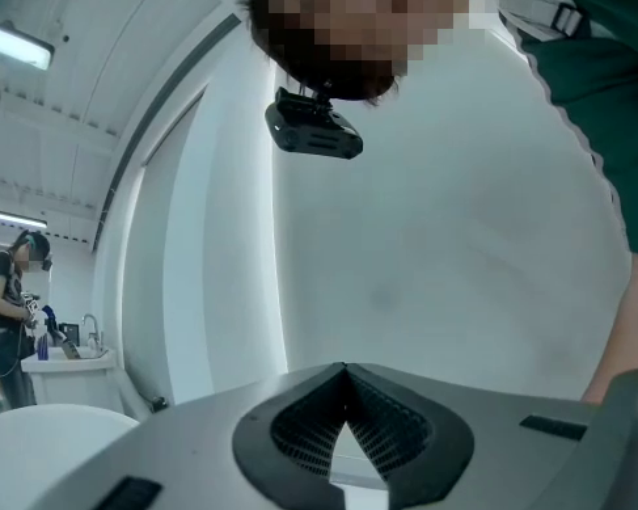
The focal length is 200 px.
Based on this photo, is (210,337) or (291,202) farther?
(291,202)

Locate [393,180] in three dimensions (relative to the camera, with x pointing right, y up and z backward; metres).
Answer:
(0.139, 0.145, -0.349)

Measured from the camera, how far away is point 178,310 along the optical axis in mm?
348

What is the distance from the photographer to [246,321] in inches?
14.37

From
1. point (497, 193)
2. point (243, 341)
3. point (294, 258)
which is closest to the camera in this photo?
point (497, 193)

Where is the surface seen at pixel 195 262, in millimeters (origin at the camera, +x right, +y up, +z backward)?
(-229, -12, -342)

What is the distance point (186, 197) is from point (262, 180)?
195mm

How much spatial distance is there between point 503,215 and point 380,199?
0.217m

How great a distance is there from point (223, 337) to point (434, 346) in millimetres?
355

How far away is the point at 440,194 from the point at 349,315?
10.63 inches

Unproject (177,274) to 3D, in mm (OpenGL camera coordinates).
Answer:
(-296, -37, -372)

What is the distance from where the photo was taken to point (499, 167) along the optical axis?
0.251 m

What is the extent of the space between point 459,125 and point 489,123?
62mm

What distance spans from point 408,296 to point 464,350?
0.412 feet

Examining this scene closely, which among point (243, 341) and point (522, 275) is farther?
point (243, 341)

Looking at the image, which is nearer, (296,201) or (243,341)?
(243,341)

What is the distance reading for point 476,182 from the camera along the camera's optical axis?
0.270 m

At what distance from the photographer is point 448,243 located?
0.279 meters

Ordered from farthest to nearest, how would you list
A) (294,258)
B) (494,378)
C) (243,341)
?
(294,258)
(243,341)
(494,378)

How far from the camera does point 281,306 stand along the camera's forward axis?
42.2 centimetres

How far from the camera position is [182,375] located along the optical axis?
31.4 centimetres

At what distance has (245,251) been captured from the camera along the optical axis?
1.359 feet

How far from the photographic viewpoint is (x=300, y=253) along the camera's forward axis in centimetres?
42.1
